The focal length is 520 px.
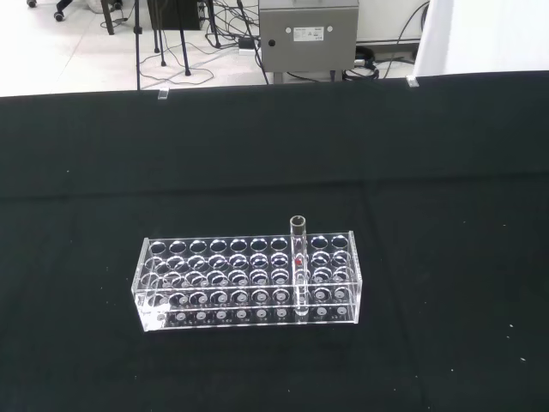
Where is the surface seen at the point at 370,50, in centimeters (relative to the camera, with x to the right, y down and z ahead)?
(39.6, -67.0, 225.0)

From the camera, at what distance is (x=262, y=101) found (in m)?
1.001

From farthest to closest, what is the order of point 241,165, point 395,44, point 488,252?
point 395,44 > point 241,165 > point 488,252

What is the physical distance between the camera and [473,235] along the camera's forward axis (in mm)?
717

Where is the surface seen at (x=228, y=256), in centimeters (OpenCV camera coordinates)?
(-5.8, 5.9, 62.2)

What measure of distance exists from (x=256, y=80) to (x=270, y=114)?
1.373 metres

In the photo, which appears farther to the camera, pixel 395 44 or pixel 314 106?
pixel 395 44

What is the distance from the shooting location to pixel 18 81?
2.312 m

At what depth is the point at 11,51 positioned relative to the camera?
255.2 centimetres

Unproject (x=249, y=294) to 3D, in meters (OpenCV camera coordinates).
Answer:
(-0.032, 0.101, 0.600)

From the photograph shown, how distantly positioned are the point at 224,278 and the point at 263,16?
1.353 meters

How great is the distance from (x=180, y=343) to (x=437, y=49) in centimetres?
132.8

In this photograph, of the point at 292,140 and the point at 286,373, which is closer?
the point at 286,373

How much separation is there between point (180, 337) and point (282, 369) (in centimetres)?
12.2

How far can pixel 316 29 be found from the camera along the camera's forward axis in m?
1.788

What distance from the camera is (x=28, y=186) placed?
80.8 cm

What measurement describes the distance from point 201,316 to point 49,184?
0.366 m

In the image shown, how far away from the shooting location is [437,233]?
0.721m

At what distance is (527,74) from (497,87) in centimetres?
9.7

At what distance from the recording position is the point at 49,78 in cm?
232.9

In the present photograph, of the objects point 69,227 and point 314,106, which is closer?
point 69,227

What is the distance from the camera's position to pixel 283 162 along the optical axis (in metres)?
0.850

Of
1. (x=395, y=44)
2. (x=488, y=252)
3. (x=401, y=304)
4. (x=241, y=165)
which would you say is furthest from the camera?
(x=395, y=44)
